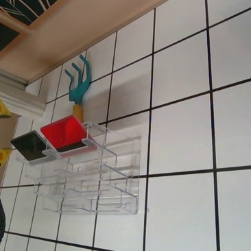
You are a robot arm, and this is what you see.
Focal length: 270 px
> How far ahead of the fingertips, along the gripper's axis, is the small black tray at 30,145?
That'd be 29.0 centimetres.
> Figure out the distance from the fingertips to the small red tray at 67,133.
About 28.4 centimetres from the small red tray at 67,133.
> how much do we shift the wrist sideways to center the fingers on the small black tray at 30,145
From here, 15.6 centimetres left.
